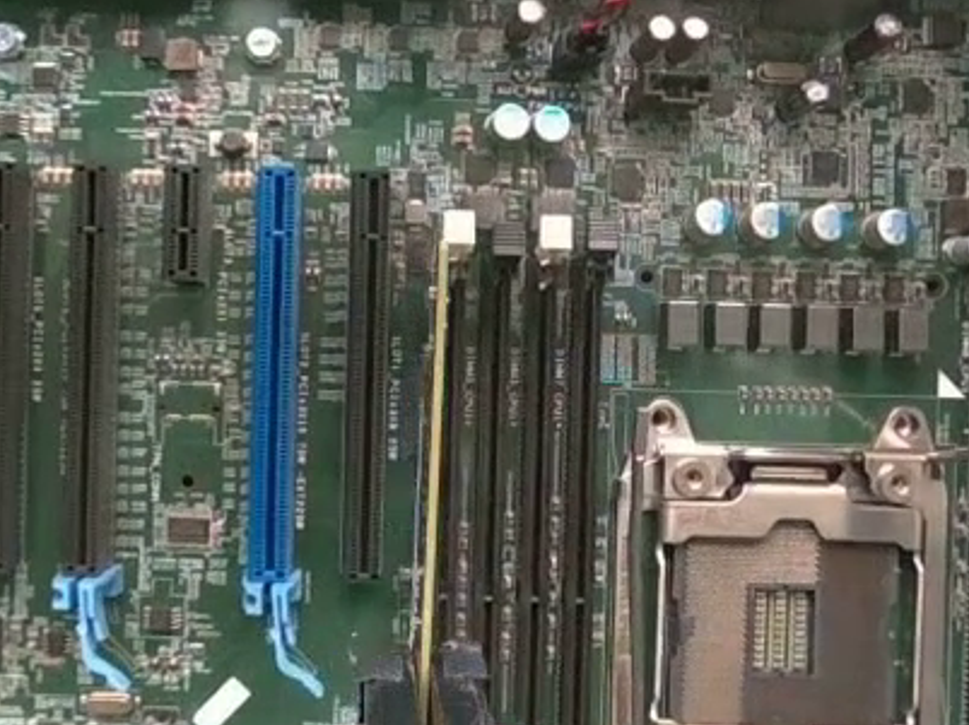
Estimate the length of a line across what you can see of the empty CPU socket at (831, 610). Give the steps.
Actual size ≈ 7.1 cm
Edges: (641, 612), (947, 610)
Size in pixels = √((947 − 641)² + (612 − 610)²) = 306 px
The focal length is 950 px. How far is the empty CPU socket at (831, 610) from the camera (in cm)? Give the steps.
Depth = focal length × actual size / size in pixels = 950 × 7.1 / 306 = 22.0 cm
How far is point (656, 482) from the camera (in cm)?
21.4
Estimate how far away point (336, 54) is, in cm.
21.6
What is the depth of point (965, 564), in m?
0.216
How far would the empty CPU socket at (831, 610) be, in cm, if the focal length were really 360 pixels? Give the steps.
Depth = focal length × actual size / size in pixels = 360 × 7.1 / 306 = 8.4 cm
